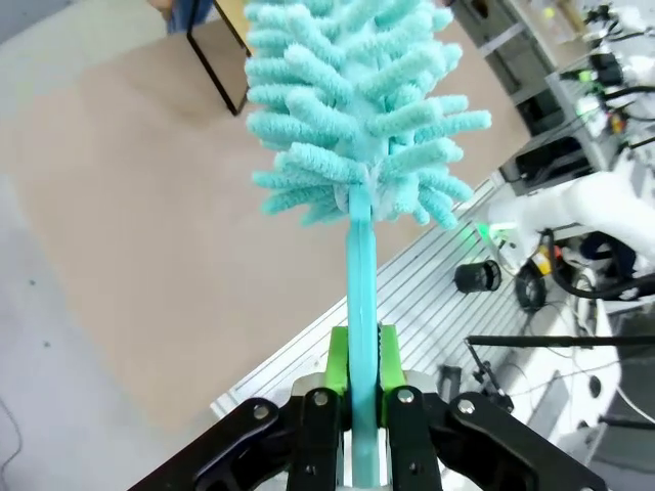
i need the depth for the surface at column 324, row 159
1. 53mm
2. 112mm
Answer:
2.
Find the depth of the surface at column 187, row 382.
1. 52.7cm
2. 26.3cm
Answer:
1.
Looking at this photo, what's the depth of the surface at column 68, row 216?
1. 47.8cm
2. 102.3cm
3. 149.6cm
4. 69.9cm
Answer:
1.
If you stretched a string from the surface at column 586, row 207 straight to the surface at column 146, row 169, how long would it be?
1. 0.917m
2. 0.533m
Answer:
1.
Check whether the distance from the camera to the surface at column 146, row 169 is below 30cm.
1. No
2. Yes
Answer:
1.
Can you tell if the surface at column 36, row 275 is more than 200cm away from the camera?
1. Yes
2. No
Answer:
2.
